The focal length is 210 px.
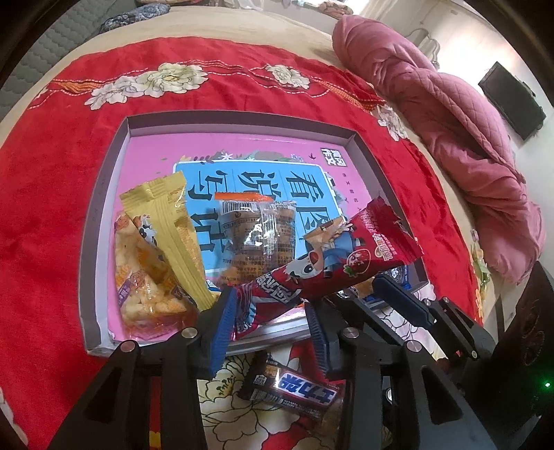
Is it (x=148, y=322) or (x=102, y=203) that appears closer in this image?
(x=148, y=322)

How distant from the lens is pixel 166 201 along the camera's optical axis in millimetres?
101

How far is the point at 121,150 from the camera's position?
166 millimetres

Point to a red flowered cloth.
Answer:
[48, 180]

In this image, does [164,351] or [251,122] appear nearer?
[164,351]

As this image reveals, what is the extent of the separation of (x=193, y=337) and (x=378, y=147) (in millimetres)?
388

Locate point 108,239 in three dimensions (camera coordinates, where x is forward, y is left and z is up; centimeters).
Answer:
(13.8, 13.6, -0.2)

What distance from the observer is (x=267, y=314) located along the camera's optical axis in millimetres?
107

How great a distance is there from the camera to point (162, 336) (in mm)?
122

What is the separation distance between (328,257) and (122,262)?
0.401ft

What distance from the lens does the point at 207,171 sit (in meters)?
0.20

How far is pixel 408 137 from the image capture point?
0.46 m

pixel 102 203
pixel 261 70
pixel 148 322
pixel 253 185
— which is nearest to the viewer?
pixel 148 322

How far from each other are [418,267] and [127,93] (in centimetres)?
45.6

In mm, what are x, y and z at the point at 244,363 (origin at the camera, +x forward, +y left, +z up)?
(139, 21, -94)

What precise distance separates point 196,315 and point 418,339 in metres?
0.23

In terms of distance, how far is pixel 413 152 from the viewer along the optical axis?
404 millimetres

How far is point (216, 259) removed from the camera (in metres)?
0.16
